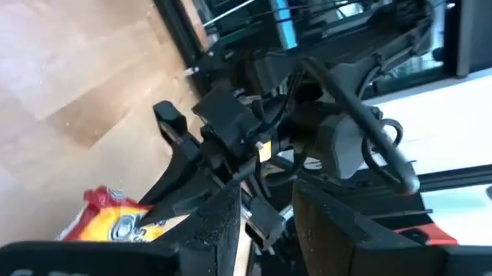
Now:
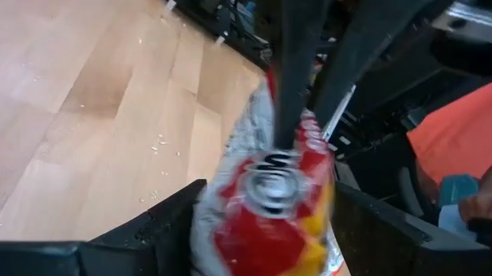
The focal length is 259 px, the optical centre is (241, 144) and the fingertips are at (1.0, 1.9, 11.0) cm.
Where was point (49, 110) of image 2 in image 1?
[36, 115]
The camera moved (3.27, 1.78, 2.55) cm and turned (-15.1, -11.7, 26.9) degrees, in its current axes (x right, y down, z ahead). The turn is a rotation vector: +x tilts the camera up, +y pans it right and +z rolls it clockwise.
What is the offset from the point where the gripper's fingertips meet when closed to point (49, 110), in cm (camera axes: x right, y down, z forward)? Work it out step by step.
Same point in image 1: (36, 115)
Lens distortion: small
Corrected for the turn = (36, 115) rotated by (15.1, 11.7, -26.9) degrees = (100, 130)
Disparity in x = 100 - 49 = 51 px
Pixels from centre = 100 - 241 = -141 px
Depth = (focal length * move right - pixels from centre * move ahead) / disparity = (259 * 3.27 - (-141) * 2.55) / 51 = (846.93 - (-359.55)) / 51 = 1206.48 / 51 = 23.7 cm
Right of the camera: about -17.8 cm
Down from the camera: about -3.2 cm
From the fingertips = (right, down, depth) - fingertips = (-17.8, -3.2, 23.7) - (1.0, 1.9, 11.0) = (-18.8, -5.1, 12.7) cm
Would the fingertips close on that exact spot? no
